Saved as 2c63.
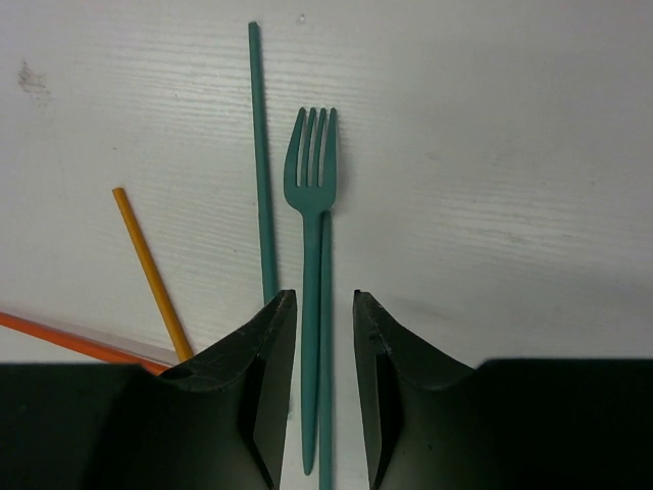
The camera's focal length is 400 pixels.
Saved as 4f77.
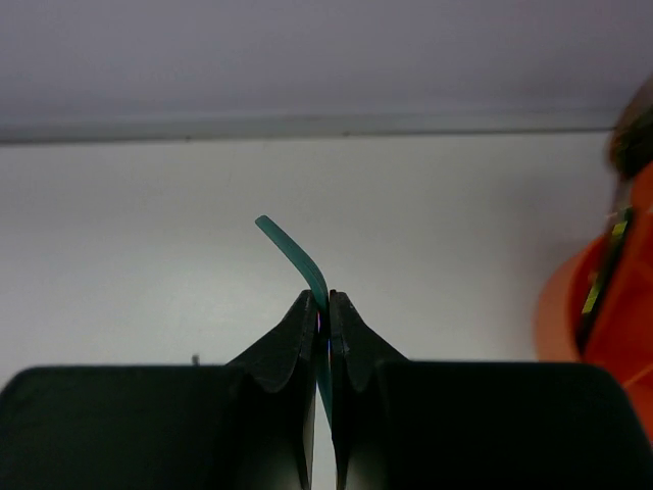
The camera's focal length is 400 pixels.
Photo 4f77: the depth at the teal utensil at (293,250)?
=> Approximately 5.9 inches.
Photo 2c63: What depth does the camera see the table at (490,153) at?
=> Approximately 6.8 inches.
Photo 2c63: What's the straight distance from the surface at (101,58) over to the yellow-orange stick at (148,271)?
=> Approximately 4.1 inches.
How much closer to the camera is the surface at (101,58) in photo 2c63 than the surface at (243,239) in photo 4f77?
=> 8.0 inches.
